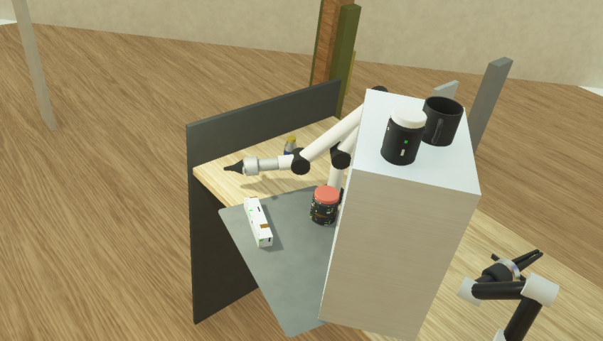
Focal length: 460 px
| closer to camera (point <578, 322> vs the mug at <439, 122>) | The mug at <439, 122> |
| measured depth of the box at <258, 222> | 5 ft |
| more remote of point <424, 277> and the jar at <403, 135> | Point <424, 277> |
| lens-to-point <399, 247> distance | 3 ft |
